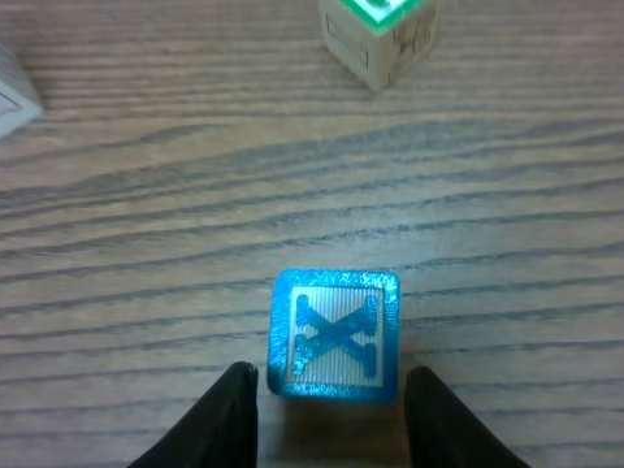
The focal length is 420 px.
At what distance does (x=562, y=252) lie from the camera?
0.125 metres

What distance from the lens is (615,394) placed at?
114 millimetres

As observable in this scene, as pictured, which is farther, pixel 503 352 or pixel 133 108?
pixel 133 108

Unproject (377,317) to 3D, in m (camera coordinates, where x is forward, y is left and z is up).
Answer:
(0.096, -0.015, -0.019)

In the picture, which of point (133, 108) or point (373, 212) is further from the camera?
point (133, 108)

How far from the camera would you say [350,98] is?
14.8 cm

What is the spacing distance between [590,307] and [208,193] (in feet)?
0.415

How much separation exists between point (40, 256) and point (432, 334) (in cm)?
13.0

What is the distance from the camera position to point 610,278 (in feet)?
0.399

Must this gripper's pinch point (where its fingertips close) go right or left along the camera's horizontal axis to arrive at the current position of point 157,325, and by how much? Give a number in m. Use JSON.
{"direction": "left", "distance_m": 0.055}

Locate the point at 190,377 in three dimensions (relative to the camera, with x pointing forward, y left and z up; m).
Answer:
(0.130, 0.036, -0.043)

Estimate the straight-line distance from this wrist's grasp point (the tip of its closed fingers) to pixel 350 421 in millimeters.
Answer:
33

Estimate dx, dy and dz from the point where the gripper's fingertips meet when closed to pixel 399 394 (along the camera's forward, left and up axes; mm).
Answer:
(27, -18, -12)

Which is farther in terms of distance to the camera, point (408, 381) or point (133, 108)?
point (133, 108)

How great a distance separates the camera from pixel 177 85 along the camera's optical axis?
158 mm

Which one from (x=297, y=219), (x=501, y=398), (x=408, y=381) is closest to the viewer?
(x=408, y=381)

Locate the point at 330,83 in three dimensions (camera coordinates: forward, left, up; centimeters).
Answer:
(15.0, -0.7, 5.4)

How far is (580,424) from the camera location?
0.113 metres

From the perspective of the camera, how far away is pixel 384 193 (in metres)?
0.138

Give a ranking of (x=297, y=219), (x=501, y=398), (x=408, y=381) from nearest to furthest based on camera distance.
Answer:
(x=408, y=381) → (x=501, y=398) → (x=297, y=219)

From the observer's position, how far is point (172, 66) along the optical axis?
0.525ft

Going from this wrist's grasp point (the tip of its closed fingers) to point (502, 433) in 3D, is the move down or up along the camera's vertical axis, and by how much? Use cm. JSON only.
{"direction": "down", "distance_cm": 2.2}

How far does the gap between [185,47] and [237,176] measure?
0.189 feet

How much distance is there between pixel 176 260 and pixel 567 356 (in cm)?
12.4

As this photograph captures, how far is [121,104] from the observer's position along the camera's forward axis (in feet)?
0.519

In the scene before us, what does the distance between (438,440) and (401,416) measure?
0.053m
